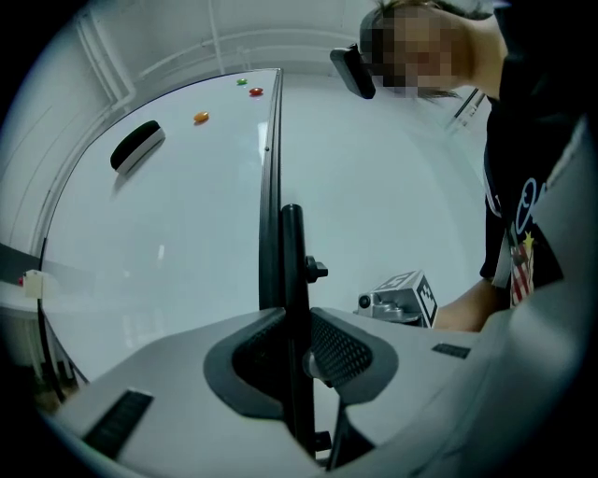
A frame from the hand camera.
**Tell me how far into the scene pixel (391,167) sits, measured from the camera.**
66.3 centimeters

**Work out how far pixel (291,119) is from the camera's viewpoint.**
76.1 centimeters

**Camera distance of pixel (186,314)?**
39.9 centimeters

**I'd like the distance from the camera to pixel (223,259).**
47.3 centimeters

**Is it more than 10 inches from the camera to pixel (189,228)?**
yes

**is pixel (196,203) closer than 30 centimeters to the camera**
no

